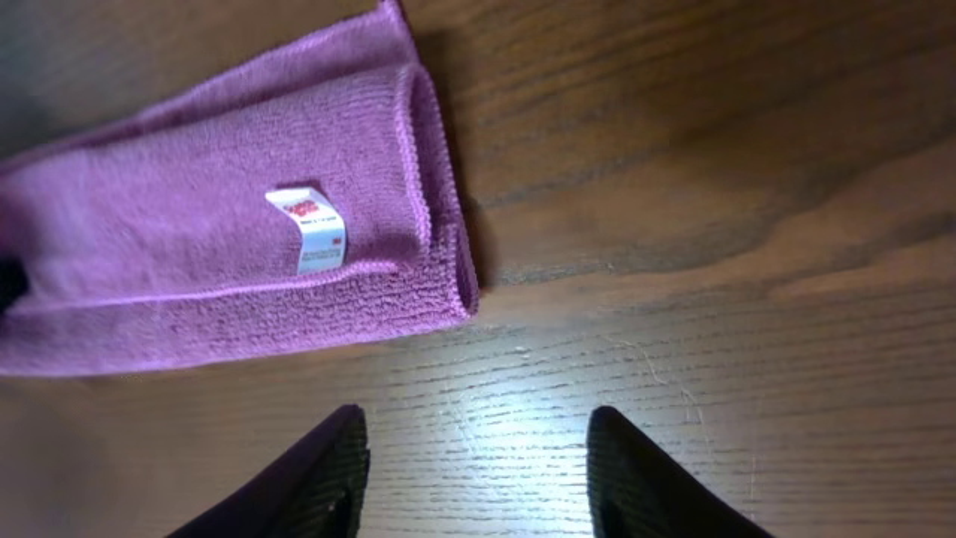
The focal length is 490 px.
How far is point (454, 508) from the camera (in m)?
0.202
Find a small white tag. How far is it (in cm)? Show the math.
Location: (303, 203)
Edges: (296, 189), (329, 267)
Size in pixels = sqrt((329 - 296)^2 + (267 - 189)^2) = 85 px
Real size ≈ 3.1 cm
Distance = focal length * real size / size in pixels = 490 * 3.1 / 85 = 17.9 cm
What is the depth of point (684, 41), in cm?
14.1
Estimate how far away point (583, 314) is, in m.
0.167
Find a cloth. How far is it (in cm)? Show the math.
Location: (147, 236)
Edges: (187, 91), (245, 358)
Size in pixels = sqrt((245 - 187)^2 + (358 - 91)^2) = 273 px
Real size ≈ 11.7 cm
Distance = focal length * real size / size in pixels = 490 * 11.7 / 273 = 21.0 cm
